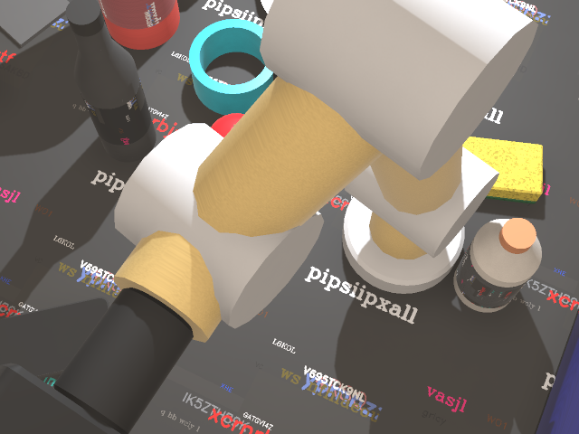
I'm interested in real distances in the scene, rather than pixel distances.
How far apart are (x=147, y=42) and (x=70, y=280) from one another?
296 mm

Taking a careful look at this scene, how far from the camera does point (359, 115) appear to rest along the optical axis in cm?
39.9

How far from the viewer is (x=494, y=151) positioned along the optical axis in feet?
2.913

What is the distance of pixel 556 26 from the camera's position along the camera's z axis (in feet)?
3.236

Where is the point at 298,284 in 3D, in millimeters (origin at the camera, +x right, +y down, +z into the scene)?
(9, 70, 857)

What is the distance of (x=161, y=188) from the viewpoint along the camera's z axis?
0.514 metres

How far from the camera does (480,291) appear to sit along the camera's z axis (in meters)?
0.799

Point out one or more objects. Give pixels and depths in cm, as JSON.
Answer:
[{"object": "sponge", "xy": [512, 167], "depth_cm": 88.0}, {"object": "bottle", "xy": [109, 86], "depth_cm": 77.8}]

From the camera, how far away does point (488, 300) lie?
2.660 ft

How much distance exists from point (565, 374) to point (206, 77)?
49.2 centimetres

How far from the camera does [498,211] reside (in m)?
0.891

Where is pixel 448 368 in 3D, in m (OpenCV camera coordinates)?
(0.159, 0.152, 0.823)

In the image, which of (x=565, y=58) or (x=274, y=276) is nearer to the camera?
(x=274, y=276)

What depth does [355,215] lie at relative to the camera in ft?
2.789

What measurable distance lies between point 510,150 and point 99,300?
0.464 meters

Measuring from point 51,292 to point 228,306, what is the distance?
405 millimetres

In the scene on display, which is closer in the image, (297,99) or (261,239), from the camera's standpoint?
(297,99)

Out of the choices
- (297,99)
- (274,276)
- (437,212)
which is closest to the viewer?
(297,99)
